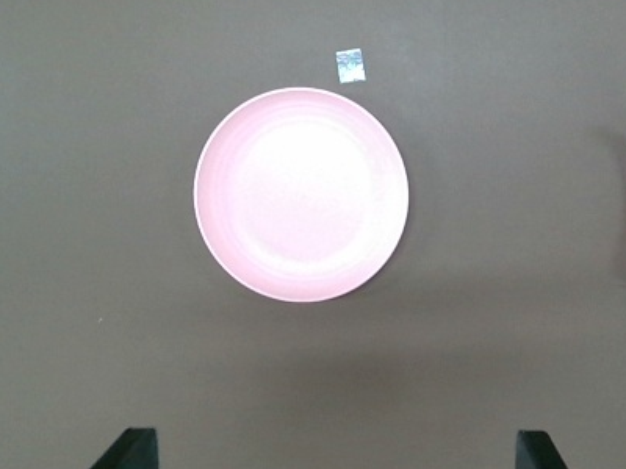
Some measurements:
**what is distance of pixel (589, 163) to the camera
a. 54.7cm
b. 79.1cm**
a

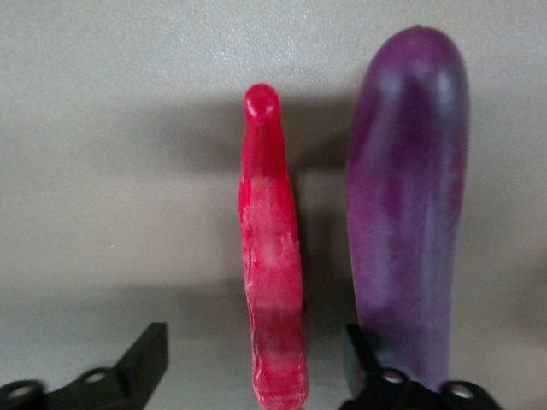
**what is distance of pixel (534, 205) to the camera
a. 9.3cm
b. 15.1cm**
b

